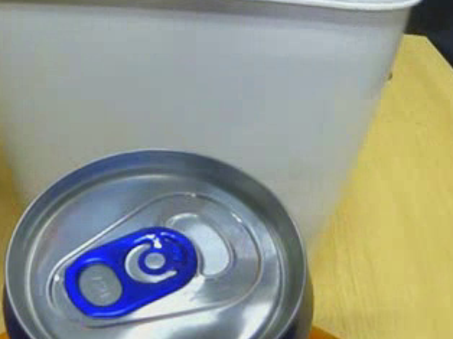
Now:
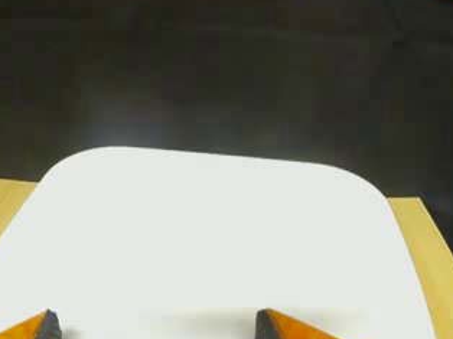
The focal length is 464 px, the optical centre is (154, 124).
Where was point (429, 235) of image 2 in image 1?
[444, 73]
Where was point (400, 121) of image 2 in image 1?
out of view
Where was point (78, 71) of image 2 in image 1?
out of view
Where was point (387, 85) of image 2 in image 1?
out of view
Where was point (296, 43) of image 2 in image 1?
out of view
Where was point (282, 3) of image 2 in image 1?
out of view
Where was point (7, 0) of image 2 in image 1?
out of view
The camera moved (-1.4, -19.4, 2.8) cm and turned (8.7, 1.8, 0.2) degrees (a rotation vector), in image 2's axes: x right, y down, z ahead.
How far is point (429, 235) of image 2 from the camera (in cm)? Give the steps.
Same point in image 1: (444, 73)
Lens distortion: too large to triangulate
Depth by eye ≈ 59.5 cm
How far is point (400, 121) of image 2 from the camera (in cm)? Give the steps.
Same point in image 1: out of view, so can't triangulate
Depth by eye ≈ 54.7 cm
